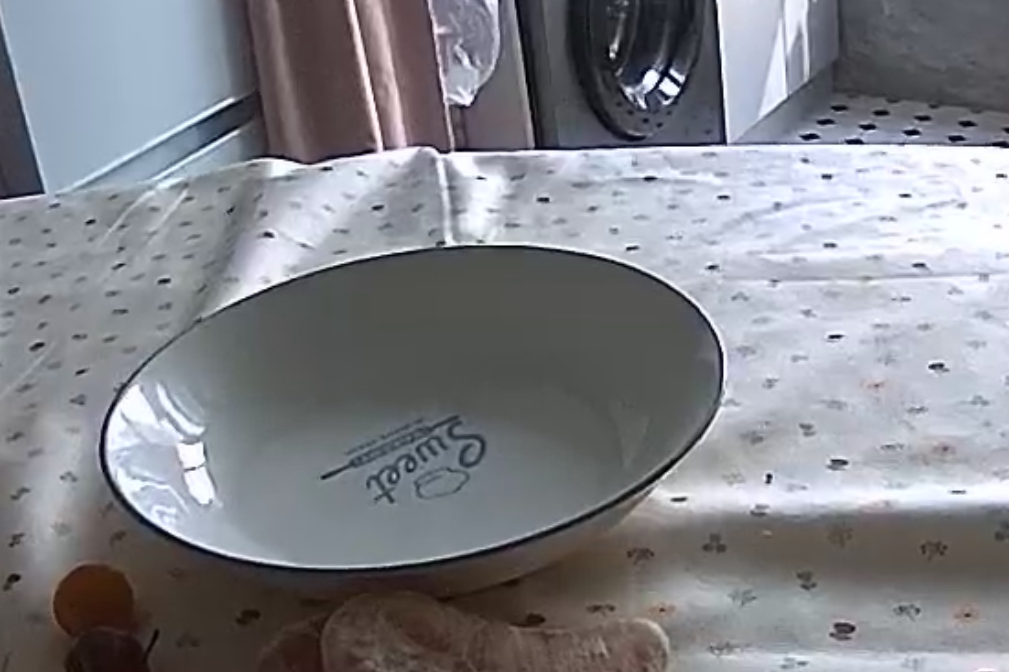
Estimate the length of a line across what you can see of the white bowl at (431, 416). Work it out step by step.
Actual size ≈ 20.0 cm
Edge pixels: (107, 419), (711, 419)
Size in pixels = 711 - 107 = 604 px
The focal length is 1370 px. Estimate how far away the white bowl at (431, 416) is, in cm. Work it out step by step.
Distance from the camera = focal length * actual size / size in pixels = 1370 * 20.0 / 604 = 45.4 cm
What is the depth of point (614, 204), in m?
0.65
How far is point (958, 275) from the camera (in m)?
0.53
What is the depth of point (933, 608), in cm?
37.3
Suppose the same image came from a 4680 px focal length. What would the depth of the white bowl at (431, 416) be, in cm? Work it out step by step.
Distance from the camera = focal length * actual size / size in pixels = 4680 * 20.0 / 604 = 155.0 cm
